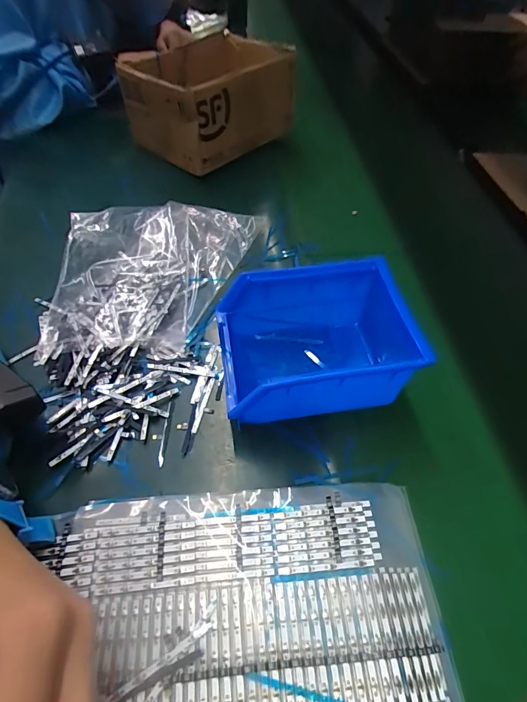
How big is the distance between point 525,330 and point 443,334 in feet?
0.311

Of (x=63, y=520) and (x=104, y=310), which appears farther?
(x=104, y=310)

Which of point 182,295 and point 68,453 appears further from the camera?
point 182,295

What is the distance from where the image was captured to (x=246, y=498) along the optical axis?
0.268 m

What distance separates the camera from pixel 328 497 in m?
0.265

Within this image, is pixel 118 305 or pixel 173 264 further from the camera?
pixel 173 264

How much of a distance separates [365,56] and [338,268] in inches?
29.98

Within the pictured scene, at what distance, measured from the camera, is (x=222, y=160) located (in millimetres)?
527

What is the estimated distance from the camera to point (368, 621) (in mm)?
221

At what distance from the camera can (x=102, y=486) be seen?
0.276 metres

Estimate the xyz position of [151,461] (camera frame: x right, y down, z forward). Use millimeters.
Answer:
(-84, 82, 285)

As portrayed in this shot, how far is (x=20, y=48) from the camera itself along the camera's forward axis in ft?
1.763

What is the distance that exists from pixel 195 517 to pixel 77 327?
0.198 metres

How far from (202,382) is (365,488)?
154 mm

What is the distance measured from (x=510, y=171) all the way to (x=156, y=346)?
56.1 centimetres

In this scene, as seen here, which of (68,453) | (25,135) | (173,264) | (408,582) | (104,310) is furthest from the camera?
(25,135)

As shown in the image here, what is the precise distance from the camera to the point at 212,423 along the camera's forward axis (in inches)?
12.03

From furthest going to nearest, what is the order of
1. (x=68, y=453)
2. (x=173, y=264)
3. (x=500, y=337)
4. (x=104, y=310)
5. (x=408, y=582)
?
(x=500, y=337)
(x=173, y=264)
(x=104, y=310)
(x=68, y=453)
(x=408, y=582)

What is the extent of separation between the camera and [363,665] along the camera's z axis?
8.24 inches

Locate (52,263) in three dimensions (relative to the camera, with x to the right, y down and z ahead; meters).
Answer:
(-0.259, -0.108, 0.469)

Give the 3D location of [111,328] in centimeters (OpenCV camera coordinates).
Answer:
(-13.5, -2.0, 33.9)

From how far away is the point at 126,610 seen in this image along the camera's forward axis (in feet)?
0.742

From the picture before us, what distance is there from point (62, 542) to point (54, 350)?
15.9 cm
